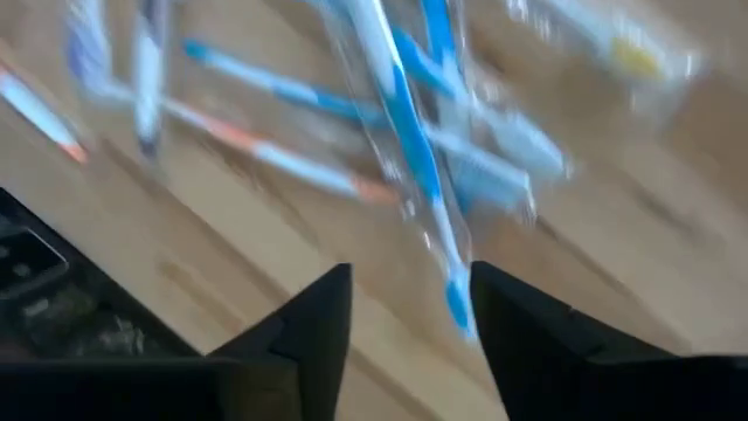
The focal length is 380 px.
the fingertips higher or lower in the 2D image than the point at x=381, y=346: Higher
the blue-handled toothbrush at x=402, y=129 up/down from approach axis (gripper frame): Up by 1.2 in
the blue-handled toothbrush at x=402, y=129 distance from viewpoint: 6.5 in
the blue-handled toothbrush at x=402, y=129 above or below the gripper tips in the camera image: Above
